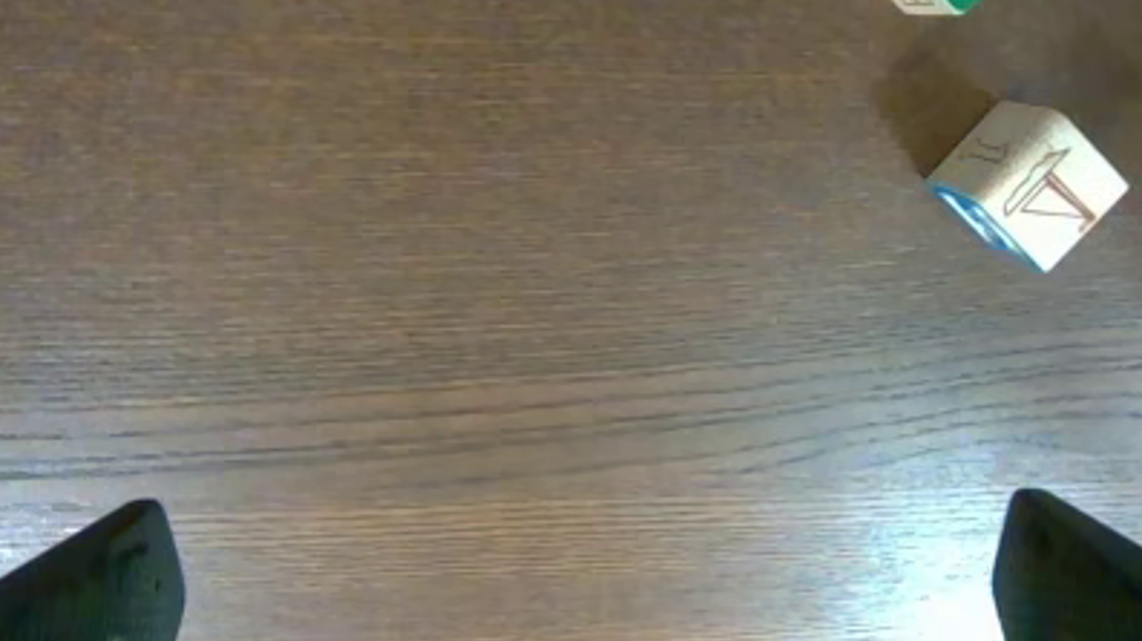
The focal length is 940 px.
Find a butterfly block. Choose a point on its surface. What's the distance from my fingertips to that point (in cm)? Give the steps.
Where the fingertips would meet: at (585, 548), depth ≈ 9.5 cm
Butterfly block: at (1031, 185), depth ≈ 23.4 cm
Forward = object depth - fingertip depth = 23.4 - 9.5 = 13.9 cm
Right of the fingertips ≈ 11.1 cm
Down from the fingertips ≈ -4.2 cm
Distance = √(forward² + right² + down²) = √(13.9² + 11.1² + (-4.2)²) = 18.3 cm
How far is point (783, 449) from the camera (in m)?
0.278
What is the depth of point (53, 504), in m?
0.258
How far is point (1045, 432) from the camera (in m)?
0.286
